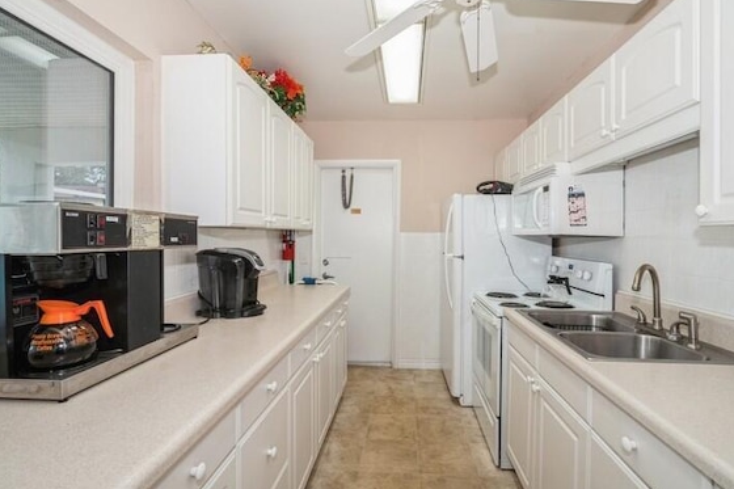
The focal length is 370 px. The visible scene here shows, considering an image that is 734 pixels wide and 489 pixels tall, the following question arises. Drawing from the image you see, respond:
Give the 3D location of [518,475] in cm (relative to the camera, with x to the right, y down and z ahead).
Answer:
(77, 116, 183)

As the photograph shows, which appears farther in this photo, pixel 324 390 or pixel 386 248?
pixel 386 248

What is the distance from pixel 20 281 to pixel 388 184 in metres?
3.10

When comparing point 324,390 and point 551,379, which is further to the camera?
point 324,390

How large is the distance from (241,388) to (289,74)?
92.2 inches

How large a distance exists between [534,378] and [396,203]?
232 cm

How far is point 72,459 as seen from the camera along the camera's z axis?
70 cm

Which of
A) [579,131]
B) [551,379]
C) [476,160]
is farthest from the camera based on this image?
[476,160]

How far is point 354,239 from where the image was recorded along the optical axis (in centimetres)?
384

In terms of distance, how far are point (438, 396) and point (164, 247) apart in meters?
2.47

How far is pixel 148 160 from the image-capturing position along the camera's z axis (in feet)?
5.64

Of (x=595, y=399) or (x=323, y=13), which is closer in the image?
(x=595, y=399)

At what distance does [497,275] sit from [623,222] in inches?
38.4

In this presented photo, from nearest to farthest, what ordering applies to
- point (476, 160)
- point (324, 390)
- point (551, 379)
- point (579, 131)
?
point (551, 379) → point (579, 131) → point (324, 390) → point (476, 160)

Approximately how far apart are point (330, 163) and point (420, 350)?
205cm

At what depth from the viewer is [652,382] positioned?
3.38 ft

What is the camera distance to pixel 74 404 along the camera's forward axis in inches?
35.8

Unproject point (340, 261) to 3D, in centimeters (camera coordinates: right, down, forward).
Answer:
(-27, 18, 384)

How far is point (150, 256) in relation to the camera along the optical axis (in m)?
1.27

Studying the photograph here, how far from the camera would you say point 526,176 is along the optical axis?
8.35 ft

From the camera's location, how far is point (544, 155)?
2.31 metres

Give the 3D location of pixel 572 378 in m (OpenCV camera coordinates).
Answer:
(0.73, 0.47, 1.28)

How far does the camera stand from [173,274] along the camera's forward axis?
183cm
